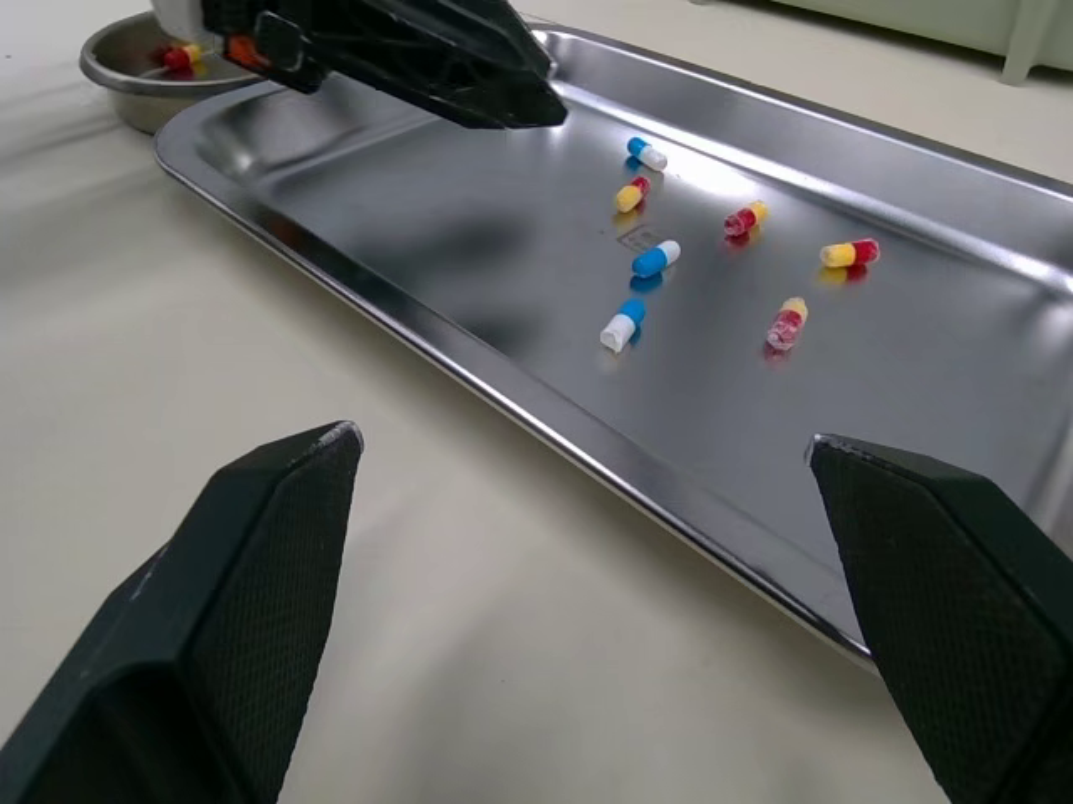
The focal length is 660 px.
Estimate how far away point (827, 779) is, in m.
0.106
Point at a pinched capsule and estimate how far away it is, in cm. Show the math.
Location: (862, 252)
Opposite edges: (820, 259), (878, 249)
Span in pixels = sqrt((878 - 820)^2 + (259 - 249)^2) = 59 px
Actual span ≈ 2.0 cm
Depth = focal length * actual span / span in pixels = 660 * 2.0 / 59 = 22.4 cm
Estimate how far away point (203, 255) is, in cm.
20.9
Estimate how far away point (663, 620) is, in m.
0.126
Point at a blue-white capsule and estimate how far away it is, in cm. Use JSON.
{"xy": [658, 258], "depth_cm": 20.9}
